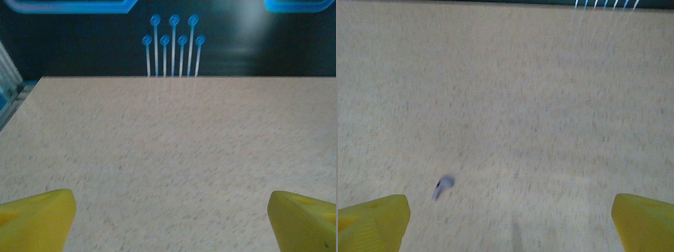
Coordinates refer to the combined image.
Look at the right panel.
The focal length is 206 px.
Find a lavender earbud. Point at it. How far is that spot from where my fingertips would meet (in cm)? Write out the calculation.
Where the fingertips would meet: at (509, 204), depth ~ 9.3 cm
Lavender earbud: at (443, 187), depth ~ 26.1 cm
Ahead = object depth - fingertip depth = 26.1 - 9.3 = 16.8 cm
Right of the fingertips ~ -8.2 cm
Down from the fingertips ~ 4.1 cm
Distance = sqrt(ahead**2 + right**2 + down**2) = sqrt(16.8**2 + (-8.2)**2 + 4.1**2) = 19.1 cm
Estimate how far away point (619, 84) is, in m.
0.320
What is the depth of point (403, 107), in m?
0.324
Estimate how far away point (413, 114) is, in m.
0.318
